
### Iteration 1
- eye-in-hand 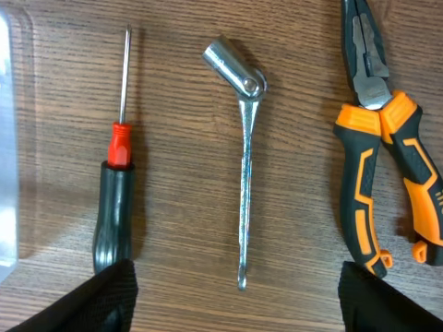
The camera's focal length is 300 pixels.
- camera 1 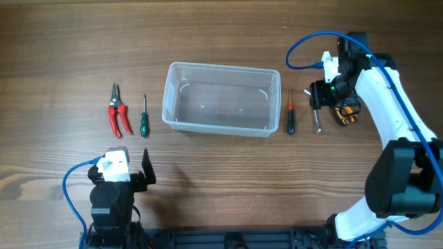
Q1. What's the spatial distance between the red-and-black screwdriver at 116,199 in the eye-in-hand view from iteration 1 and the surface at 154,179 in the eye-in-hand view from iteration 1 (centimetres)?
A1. 2.4 cm

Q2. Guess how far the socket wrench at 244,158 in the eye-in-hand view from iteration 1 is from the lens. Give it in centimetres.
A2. 16.5 cm


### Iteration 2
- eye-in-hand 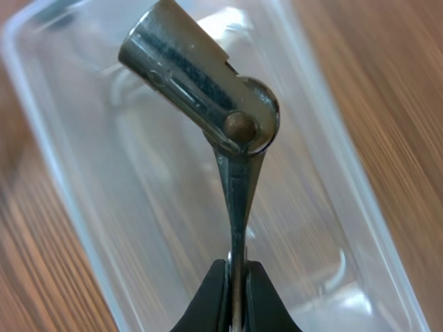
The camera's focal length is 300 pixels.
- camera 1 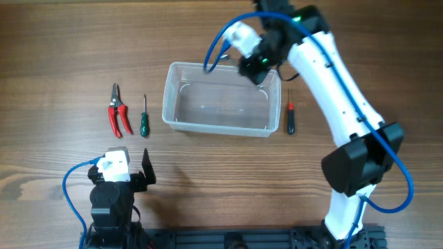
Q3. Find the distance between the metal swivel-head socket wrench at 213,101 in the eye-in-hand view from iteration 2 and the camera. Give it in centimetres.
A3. 6.3 cm

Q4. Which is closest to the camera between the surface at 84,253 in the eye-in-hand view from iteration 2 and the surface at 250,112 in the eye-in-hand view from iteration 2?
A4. the surface at 250,112 in the eye-in-hand view from iteration 2

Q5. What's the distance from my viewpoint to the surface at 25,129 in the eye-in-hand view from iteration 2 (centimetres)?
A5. 32.2 cm

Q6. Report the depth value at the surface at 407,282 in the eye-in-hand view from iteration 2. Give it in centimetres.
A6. 26.3 cm

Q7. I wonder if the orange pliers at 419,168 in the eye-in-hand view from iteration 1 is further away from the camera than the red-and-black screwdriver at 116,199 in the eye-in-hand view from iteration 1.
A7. nope

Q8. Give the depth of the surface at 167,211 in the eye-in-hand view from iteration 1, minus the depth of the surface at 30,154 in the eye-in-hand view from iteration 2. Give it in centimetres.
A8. -13.6 cm

